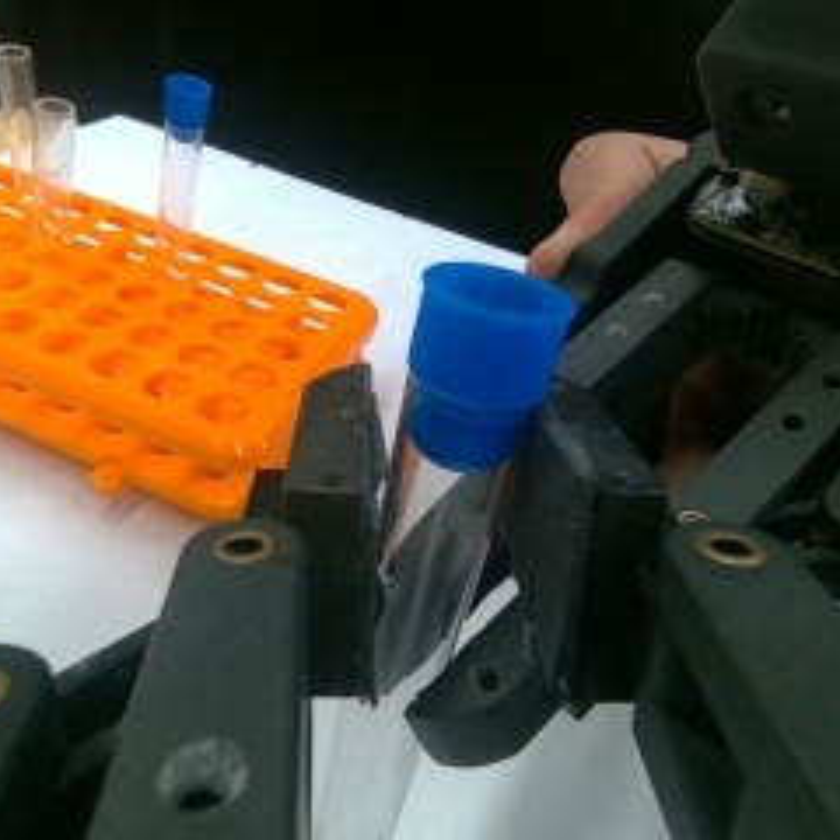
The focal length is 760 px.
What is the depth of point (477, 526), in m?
0.093
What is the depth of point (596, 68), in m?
0.942
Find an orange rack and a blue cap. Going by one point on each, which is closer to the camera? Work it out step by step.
Orange rack: at (141, 355), depth: about 28.1 cm
Blue cap: at (488, 383), depth: about 8.3 cm
Comparison: 8.3 < 28.1
Closer to the camera: blue cap
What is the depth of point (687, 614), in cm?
6.3
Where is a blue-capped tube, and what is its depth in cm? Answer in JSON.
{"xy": [491, 316], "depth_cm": 8.0}
